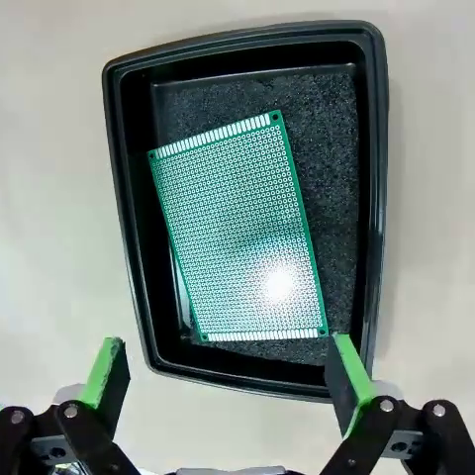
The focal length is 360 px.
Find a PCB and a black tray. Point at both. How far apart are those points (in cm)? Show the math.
PCB: pixel (238, 231), depth ≈ 18.9 cm
Black tray: pixel (123, 198), depth ≈ 18.7 cm
Offset across the image ≈ 6.5 cm
Depth offset = 18.9 - 18.7 = 0.2 cm
Straight-line distance = √(offset across the image² + depth offset²) = √(6.5² + 0.2²) = 6.5 cm
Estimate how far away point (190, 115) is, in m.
0.18
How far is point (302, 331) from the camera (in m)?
0.19
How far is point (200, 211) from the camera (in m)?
0.20
